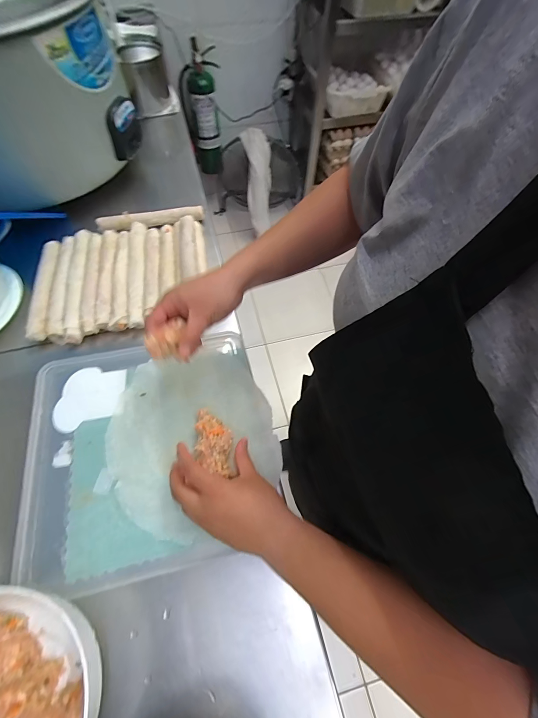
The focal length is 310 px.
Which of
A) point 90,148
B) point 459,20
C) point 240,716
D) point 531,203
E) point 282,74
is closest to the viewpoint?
point 531,203

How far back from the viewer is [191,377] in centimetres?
45.5

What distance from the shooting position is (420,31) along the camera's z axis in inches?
60.07

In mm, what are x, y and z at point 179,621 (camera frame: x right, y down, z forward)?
(-93, 273, 328)

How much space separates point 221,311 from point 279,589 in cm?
32.3

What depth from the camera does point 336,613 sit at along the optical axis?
0.26 meters

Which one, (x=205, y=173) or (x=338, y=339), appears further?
(x=205, y=173)

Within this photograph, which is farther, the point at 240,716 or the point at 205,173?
the point at 205,173

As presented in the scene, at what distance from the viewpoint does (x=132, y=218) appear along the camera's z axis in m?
0.59

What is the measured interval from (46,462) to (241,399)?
259mm

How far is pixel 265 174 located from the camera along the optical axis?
1.63 metres

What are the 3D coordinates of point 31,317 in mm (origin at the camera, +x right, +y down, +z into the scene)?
(-370, -65, 491)

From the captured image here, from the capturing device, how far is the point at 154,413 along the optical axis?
0.44m

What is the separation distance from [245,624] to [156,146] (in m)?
0.97

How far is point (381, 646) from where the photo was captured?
0.24 m

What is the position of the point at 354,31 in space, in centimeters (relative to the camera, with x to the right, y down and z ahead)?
(33.9, -130.3, 125.3)

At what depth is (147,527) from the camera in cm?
36.8

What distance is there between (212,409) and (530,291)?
36.3cm

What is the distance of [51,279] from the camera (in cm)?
52.8

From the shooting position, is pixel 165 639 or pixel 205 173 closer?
pixel 165 639

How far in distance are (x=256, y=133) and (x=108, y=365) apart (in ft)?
5.62

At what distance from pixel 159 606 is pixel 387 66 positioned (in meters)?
2.12

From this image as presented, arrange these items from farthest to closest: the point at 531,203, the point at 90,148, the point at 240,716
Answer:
the point at 90,148, the point at 240,716, the point at 531,203
